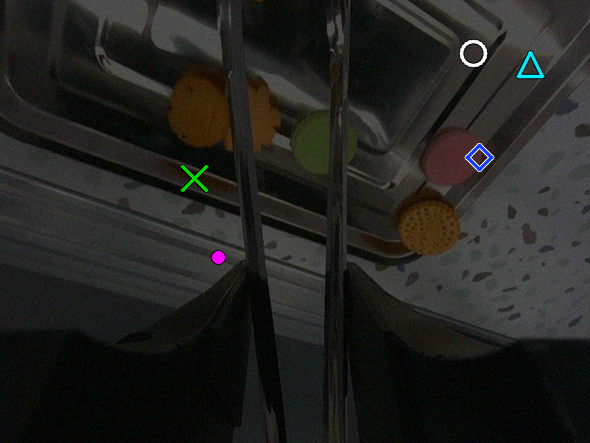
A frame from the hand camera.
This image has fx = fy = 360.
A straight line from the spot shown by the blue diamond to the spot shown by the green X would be 212 mm long.
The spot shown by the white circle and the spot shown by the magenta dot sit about 243 mm from each other.
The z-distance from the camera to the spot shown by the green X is 261 mm.
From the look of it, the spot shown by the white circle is 232 mm from the camera.
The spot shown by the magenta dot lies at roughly 314 mm from the camera.
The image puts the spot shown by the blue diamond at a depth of 270 mm.
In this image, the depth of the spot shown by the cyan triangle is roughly 240 mm.
